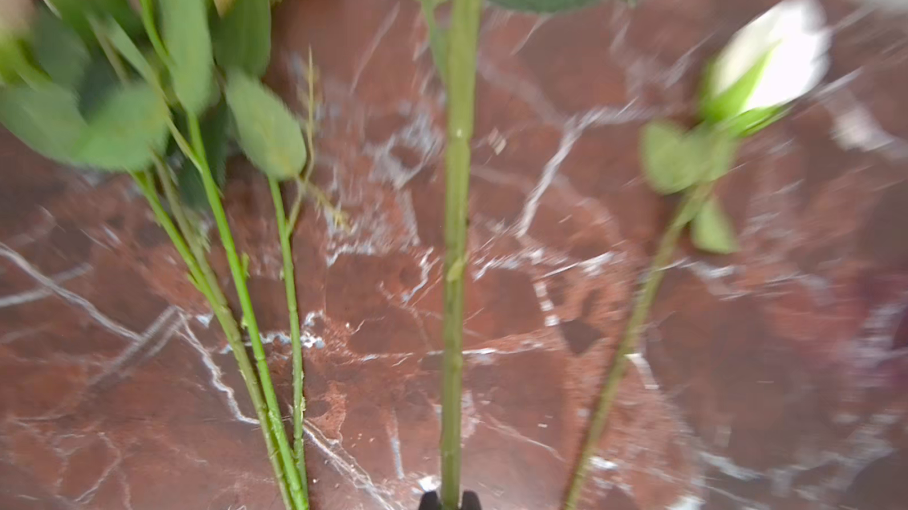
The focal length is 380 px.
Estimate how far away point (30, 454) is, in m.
0.200
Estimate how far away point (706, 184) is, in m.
0.268
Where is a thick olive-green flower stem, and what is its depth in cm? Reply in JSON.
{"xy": [699, 191], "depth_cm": 26.1}
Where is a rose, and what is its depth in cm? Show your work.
Pixel: (771, 63)
Edge pixels: (737, 32), (794, 100)
Size in the image = √((794 − 737)² + (100 − 32)²) = 89 px
True size ≈ 5.3 cm
Depth = focal length × true size / size in the image = 380 × 5.3 / 89 = 22.6 cm
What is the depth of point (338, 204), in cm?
23.0
